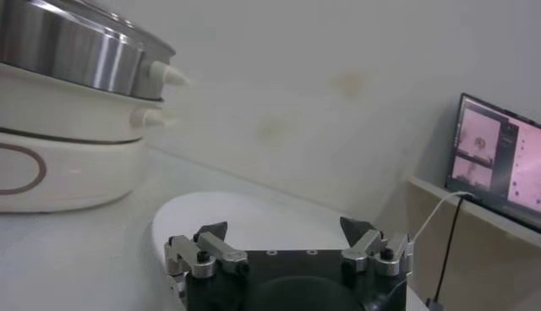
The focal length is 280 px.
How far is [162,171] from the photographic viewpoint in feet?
1.862

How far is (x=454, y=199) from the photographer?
23.06 inches

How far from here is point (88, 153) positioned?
30.9 cm

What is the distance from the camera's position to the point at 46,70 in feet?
0.832

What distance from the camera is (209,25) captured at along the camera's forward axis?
2.185ft

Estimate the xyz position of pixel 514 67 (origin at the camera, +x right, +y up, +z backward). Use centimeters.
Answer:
(65.3, 25.2, -74.5)

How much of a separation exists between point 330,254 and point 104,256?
234 mm

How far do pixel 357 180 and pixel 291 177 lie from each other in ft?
0.601

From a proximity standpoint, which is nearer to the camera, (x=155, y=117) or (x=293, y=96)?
(x=155, y=117)

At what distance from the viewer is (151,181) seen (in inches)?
19.56

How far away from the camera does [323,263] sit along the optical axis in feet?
0.506

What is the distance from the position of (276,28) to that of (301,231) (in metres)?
0.485

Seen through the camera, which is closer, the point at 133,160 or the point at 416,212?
the point at 133,160

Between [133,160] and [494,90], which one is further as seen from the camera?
[494,90]

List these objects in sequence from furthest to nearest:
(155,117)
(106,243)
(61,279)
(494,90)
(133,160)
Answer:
(494,90)
(133,160)
(155,117)
(106,243)
(61,279)

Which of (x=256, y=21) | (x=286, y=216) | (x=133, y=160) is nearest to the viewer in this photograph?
(x=133, y=160)

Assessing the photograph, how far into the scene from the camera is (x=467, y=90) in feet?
2.445

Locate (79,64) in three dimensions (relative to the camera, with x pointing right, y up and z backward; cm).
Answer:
(-18.9, 9.4, -26.9)

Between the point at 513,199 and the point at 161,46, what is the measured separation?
86.6 cm

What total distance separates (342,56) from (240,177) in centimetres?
40.2

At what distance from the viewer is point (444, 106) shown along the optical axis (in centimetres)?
74.7

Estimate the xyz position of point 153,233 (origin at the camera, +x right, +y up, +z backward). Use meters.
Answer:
(-0.125, -0.077, -0.291)

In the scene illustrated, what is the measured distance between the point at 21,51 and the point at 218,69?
1.528ft
